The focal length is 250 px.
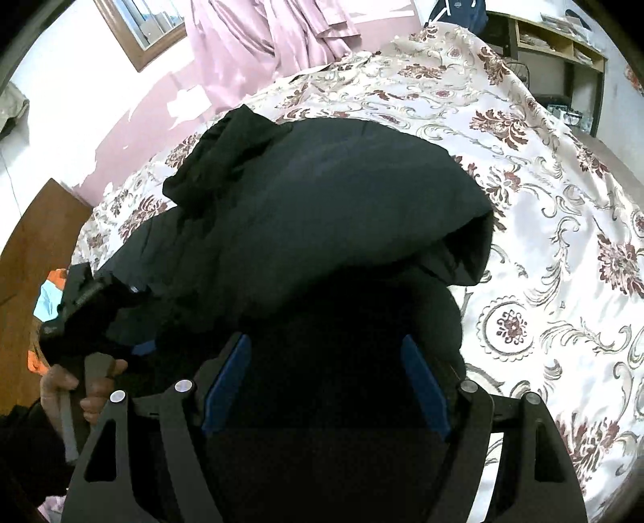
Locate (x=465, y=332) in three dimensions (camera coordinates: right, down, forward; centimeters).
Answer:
(13.0, 5.6, 19.4)

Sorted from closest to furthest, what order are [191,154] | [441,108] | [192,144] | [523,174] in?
1. [523,174]
2. [191,154]
3. [441,108]
4. [192,144]

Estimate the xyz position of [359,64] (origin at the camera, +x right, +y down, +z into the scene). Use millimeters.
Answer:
(129, -724, 639)

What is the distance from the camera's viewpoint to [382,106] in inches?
16.96

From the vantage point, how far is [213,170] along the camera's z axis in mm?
337

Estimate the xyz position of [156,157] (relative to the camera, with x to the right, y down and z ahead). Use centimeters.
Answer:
(-87.5, -59.9, 98.7)

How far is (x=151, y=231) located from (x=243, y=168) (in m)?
0.250

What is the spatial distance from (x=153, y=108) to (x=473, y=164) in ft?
4.308

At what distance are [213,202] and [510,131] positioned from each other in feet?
1.959

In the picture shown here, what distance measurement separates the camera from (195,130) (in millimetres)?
958

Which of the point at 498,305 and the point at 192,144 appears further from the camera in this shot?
the point at 192,144

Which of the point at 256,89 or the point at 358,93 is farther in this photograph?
the point at 256,89

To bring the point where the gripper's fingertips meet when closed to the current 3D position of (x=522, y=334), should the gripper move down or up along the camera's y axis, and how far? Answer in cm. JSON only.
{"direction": "down", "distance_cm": 2.6}

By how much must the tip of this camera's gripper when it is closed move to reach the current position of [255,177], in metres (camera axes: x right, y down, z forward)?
(-0.091, -0.162, 0.181)

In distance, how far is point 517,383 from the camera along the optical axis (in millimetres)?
157

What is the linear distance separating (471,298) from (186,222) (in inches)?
17.06

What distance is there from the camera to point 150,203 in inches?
21.52

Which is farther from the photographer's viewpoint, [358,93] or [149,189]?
[149,189]

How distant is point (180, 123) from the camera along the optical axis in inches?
35.68

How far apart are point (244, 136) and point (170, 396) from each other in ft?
1.101

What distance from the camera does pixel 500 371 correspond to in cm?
17.0

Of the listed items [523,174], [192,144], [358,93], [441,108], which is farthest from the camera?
[192,144]

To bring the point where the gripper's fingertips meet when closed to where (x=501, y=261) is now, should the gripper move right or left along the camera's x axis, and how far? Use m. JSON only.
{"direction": "right", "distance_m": 0.199}

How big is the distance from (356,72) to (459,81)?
0.329m

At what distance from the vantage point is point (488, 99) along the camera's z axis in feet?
1.342

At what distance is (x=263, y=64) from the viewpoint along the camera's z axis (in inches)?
28.90

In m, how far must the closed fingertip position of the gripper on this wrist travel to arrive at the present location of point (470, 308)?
0.158
